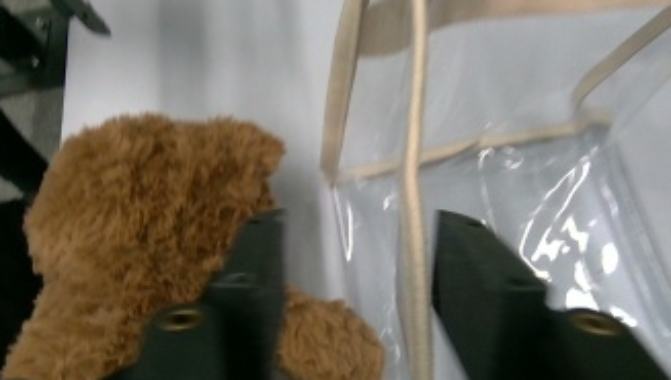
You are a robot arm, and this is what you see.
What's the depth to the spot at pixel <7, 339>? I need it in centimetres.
Estimated at 37.0 centimetres.
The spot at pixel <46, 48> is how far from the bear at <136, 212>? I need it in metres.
Roughly 1.387 metres.
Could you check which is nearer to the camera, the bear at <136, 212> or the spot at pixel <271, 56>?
The bear at <136, 212>, it seems.
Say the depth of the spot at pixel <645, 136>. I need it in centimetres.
31.6 centimetres from the camera.
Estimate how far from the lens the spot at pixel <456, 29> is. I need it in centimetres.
I'd say 36.7 centimetres.
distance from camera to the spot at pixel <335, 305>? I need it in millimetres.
220 millimetres from the camera.
